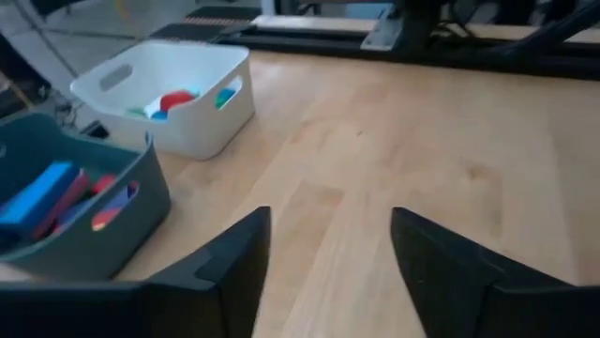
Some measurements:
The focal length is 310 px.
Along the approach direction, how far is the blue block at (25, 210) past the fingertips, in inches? 5.6 inches
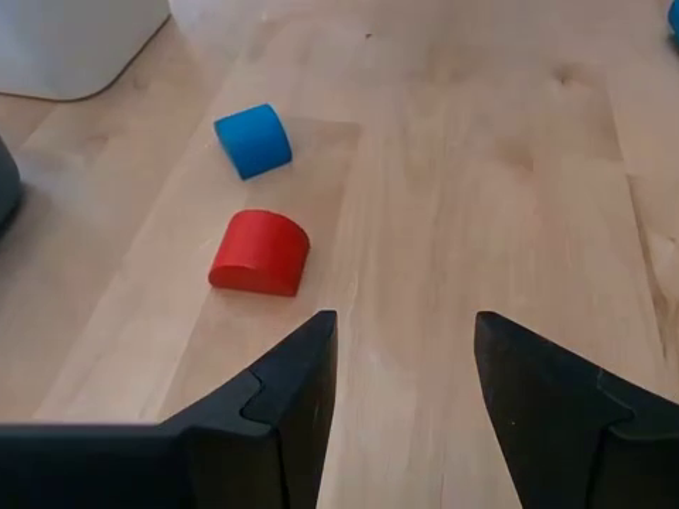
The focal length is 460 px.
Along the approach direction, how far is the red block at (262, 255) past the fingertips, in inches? 3.2 inches
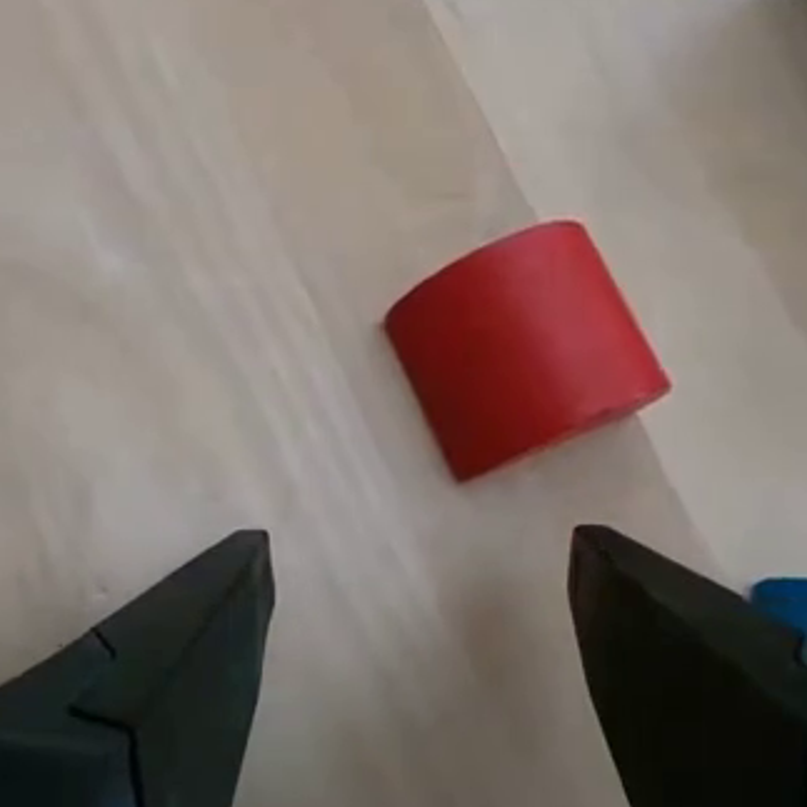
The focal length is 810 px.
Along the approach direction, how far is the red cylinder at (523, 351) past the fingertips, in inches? 0.6 inches
